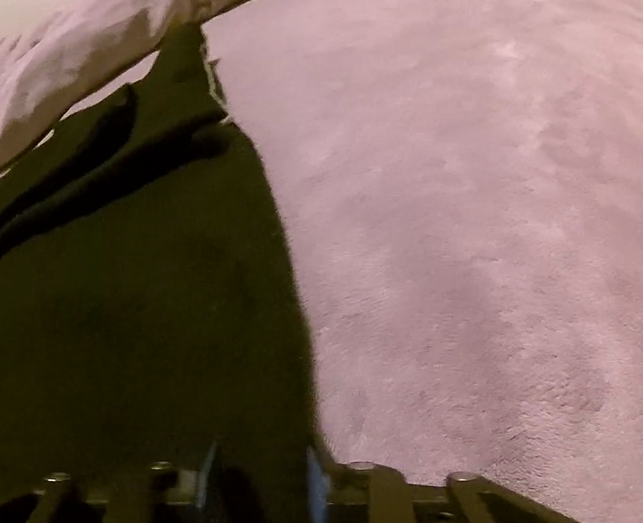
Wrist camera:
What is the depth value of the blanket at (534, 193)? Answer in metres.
Approximately 0.185 meters.

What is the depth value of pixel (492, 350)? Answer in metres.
Approximately 0.147 meters.

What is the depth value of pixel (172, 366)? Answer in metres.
Approximately 0.169 meters.

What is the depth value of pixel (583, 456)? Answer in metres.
Approximately 0.117 meters.

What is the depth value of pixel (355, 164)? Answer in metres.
Approximately 0.240 meters.

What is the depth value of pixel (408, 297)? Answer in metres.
Approximately 0.172 meters.

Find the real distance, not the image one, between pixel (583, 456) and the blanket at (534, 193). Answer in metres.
Best guess: 0.109 meters.

